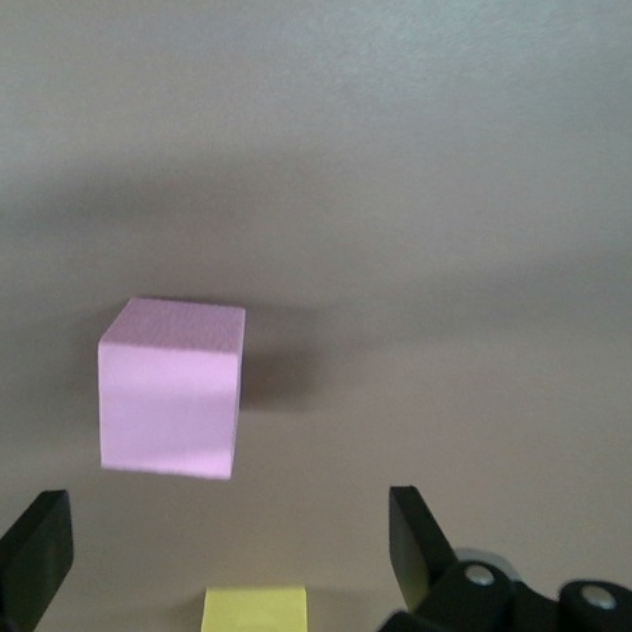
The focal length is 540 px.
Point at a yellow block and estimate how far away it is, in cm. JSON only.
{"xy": [255, 610], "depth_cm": 32.9}
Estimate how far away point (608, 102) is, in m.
0.242
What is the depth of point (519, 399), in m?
0.292
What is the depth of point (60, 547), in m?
0.141
